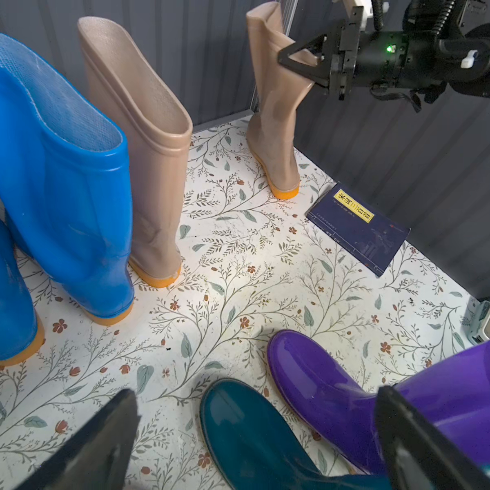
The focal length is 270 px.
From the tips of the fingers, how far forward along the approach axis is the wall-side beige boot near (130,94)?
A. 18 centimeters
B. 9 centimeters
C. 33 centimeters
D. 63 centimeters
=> A
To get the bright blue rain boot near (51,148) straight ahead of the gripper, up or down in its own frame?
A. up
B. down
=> A
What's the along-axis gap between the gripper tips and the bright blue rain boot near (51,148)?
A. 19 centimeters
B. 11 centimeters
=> B
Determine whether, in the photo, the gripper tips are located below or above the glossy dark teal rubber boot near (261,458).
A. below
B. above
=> B
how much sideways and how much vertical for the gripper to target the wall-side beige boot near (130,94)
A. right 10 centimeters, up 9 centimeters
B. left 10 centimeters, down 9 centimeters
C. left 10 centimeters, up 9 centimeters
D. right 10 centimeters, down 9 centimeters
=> C
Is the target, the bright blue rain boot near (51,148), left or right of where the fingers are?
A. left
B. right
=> A
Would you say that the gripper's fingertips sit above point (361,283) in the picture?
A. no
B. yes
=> A
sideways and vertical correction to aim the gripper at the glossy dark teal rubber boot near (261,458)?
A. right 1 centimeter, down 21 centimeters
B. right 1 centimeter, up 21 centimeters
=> A
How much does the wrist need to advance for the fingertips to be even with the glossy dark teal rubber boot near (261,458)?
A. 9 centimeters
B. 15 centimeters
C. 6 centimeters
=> A
